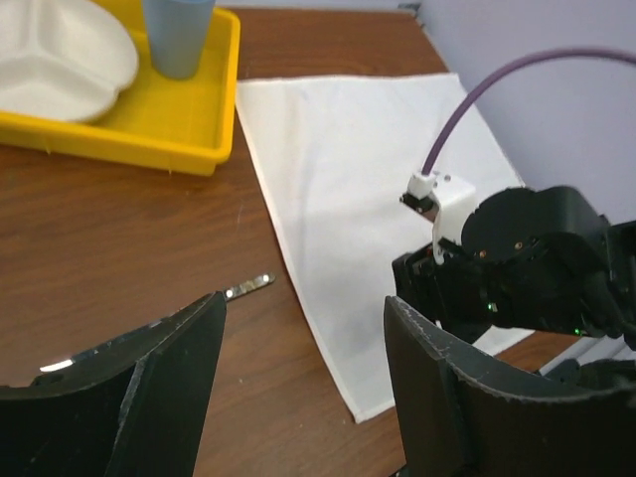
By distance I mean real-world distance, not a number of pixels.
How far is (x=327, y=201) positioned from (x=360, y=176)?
0.07 meters

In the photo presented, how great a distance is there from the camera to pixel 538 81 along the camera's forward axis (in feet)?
2.27

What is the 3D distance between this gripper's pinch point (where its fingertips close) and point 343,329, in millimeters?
328

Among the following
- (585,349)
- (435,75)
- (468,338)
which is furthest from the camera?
(435,75)

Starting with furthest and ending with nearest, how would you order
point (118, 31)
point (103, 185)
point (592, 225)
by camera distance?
1. point (118, 31)
2. point (103, 185)
3. point (592, 225)

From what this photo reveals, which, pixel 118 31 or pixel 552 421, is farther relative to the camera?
pixel 118 31

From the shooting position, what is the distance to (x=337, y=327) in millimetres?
462

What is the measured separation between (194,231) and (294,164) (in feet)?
0.56

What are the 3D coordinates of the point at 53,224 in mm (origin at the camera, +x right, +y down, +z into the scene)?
(-280, -18, 396)

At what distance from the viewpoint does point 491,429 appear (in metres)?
0.06

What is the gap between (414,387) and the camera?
0.333 feet

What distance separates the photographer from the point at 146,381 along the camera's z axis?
0.269ft

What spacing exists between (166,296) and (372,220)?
0.29 m

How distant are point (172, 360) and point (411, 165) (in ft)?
1.90

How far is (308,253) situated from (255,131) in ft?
0.63

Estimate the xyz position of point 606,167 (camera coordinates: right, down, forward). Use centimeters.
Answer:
(46.9, -12.3, 63.6)

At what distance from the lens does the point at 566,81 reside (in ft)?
2.14

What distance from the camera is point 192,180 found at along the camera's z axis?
1.550 feet

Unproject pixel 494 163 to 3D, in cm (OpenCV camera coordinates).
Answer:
(31.2, -14.3, 70.7)

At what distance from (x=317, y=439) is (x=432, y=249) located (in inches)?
9.20

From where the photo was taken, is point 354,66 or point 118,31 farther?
point 354,66

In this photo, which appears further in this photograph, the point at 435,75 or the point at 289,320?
the point at 435,75

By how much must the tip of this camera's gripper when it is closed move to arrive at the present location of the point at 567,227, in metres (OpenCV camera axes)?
(0.140, -0.032, 0.059)

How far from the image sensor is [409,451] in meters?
0.11

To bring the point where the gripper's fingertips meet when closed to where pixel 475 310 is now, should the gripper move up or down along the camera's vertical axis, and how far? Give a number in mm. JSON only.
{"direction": "down", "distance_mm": 31}

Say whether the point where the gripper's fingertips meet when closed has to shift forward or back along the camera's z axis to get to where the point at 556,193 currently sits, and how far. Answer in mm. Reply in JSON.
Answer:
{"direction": "forward", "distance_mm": 72}

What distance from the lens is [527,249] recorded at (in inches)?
8.62
